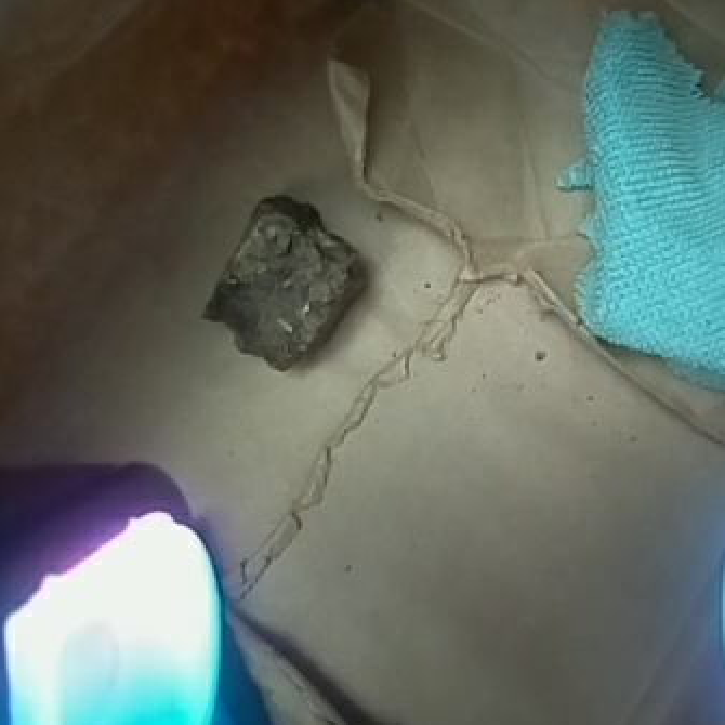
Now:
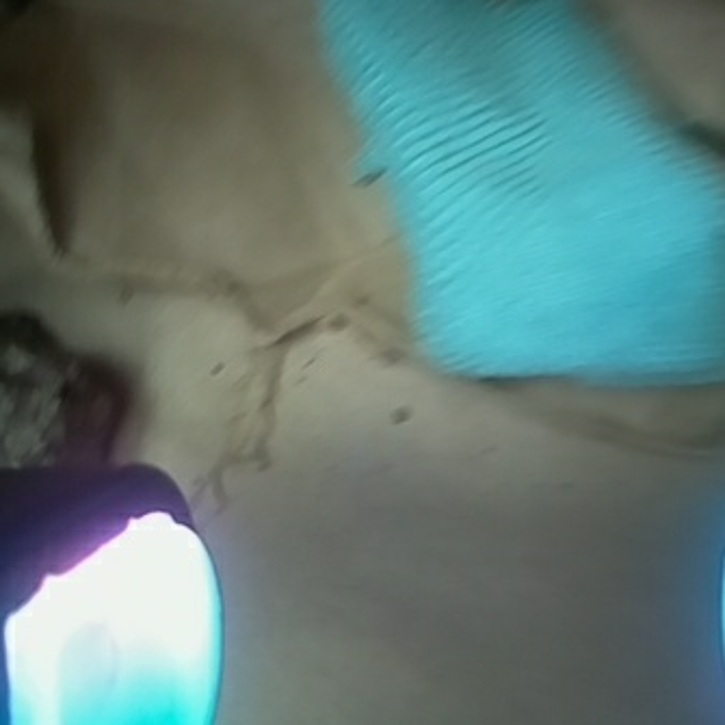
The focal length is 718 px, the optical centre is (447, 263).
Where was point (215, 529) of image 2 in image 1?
[395, 390]
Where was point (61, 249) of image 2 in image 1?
[365, 176]
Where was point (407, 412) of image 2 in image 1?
[545, 354]
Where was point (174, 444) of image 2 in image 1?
[385, 325]
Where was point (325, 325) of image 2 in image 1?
[509, 280]
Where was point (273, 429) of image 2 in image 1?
[452, 337]
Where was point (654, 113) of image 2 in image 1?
out of view
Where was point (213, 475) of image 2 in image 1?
[406, 354]
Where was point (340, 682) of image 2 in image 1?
[453, 512]
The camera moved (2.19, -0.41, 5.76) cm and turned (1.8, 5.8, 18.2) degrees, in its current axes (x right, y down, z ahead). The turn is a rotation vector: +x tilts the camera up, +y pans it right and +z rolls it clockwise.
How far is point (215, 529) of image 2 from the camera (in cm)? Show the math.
Same point in image 1: (395, 390)
Lens distortion: small
Corrected for the turn = (395, 390) rotated by (-1.8, -5.8, -18.2) degrees = (369, 436)
Parallax in x = 369 - 215 = 154 px
Pixels from centre = 369 - 447 = -78 px
Depth = (focal length · move right - pixels from centre · move ahead) / parallax = (718 · 2.19 - (-78) · 5.76) / 154 = (1572.42 - (-449.28)) / 154 = 2021.7 / 154 = 13.1 cm
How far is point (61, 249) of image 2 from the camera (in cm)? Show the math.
Same point in image 1: (365, 176)
Lens distortion: too large to triangulate
Depth ≈ 11.8 cm
